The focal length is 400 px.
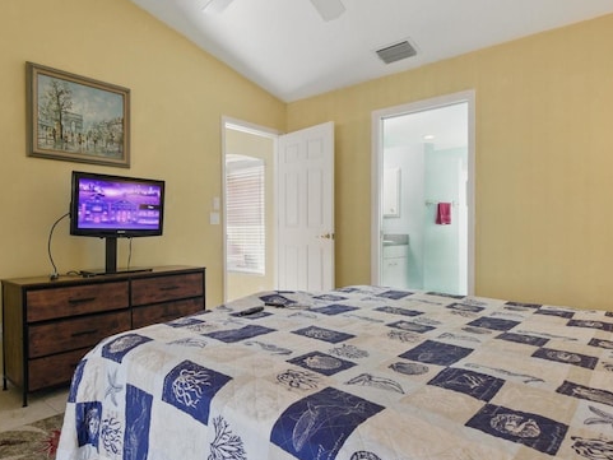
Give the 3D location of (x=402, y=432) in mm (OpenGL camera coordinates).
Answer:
(184, -396, -797)

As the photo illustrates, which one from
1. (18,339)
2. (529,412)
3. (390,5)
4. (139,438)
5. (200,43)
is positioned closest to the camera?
(529,412)

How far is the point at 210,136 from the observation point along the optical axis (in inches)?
156

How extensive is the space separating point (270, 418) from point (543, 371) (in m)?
0.79

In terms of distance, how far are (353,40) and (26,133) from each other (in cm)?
269

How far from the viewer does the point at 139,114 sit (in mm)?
3368

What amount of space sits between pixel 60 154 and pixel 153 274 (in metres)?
1.12

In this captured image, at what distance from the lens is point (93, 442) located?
129 centimetres

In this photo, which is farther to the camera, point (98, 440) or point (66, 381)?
point (66, 381)

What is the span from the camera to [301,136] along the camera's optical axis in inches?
175

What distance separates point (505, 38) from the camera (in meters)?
3.32

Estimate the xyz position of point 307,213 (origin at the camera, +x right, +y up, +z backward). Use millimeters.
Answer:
(3, 180, -4364)

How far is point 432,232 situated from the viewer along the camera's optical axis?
233 inches

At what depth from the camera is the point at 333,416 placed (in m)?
0.86

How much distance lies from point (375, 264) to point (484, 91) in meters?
1.81

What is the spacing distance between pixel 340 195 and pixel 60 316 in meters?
2.85

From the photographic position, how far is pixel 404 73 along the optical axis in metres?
3.88

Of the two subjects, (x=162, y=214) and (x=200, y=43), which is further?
(x=200, y=43)

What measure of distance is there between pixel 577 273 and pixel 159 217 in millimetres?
3227

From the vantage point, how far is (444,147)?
19.7ft

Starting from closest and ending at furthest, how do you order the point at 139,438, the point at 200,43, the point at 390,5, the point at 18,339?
the point at 139,438 → the point at 18,339 → the point at 390,5 → the point at 200,43

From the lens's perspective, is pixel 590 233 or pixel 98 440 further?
pixel 590 233

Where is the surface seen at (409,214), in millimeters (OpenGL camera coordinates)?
(1464, 220, -5879)
